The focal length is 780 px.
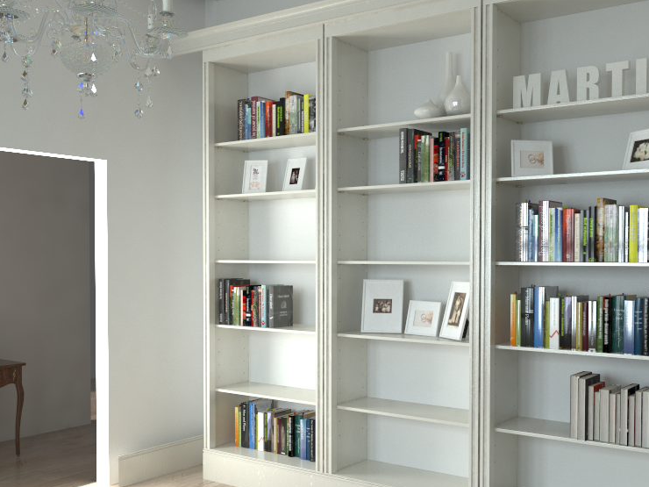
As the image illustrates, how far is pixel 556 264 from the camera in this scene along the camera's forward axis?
3.57m

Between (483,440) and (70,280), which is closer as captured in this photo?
(483,440)

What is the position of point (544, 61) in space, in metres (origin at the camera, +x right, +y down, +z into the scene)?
(1.12, -0.93, 3.97)

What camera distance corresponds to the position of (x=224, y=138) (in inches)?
200

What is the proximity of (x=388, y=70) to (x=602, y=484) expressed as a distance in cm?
255

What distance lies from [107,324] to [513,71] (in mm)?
2815

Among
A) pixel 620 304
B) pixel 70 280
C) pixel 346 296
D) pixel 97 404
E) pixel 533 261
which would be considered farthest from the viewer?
pixel 70 280

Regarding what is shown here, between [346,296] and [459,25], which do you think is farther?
[346,296]

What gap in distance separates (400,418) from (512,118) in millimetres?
1823

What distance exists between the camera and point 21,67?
14.5ft

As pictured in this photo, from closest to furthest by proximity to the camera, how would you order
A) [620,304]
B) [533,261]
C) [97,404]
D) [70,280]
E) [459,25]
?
[620,304]
[533,261]
[459,25]
[97,404]
[70,280]

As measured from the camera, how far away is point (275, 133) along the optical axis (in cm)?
483

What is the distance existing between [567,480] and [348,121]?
2289 mm

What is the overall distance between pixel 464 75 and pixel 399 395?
1841 millimetres

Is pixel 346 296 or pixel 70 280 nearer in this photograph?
pixel 346 296

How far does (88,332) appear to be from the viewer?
21.7ft

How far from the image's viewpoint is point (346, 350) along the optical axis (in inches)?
176

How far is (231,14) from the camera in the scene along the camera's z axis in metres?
5.36

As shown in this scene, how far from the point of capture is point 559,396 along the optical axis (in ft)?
12.7

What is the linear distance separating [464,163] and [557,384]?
4.01 feet

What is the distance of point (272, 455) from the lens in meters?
4.72

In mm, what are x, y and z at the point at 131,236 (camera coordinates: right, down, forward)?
(-1214, -42, 4991)

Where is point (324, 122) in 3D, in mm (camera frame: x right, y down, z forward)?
(4, -672, 4367)
